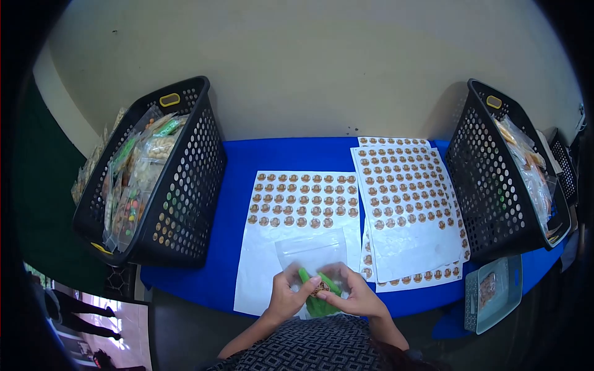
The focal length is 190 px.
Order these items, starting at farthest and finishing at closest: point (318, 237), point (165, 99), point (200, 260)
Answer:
point (165, 99), point (200, 260), point (318, 237)

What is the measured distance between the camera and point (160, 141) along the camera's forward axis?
0.396 meters

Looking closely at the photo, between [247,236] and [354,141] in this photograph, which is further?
[354,141]

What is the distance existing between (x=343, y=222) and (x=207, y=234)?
0.415m

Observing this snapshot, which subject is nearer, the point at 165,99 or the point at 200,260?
the point at 200,260

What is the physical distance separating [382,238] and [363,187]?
0.583 feet

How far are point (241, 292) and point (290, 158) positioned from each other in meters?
0.485

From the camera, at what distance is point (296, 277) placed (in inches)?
10.10

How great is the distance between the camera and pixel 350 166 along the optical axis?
0.644 m

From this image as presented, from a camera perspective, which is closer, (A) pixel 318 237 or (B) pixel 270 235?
(A) pixel 318 237

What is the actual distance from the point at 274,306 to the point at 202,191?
35.8 centimetres

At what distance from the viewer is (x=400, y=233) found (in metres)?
0.500

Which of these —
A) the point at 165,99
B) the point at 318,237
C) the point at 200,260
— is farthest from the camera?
the point at 165,99

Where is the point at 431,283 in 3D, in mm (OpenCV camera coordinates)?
(389, 312, 408)

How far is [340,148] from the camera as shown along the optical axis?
695mm

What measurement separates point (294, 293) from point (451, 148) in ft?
2.304

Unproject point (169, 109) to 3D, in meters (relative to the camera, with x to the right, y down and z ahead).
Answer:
(-0.492, -0.261, 0.541)

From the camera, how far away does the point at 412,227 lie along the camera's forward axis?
1.650 ft

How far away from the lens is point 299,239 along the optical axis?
254 millimetres

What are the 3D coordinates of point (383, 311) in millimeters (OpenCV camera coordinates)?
(131, 210, 229)

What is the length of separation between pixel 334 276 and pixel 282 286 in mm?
80

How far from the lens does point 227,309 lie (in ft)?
1.373

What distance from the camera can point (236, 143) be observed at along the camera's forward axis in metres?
0.753
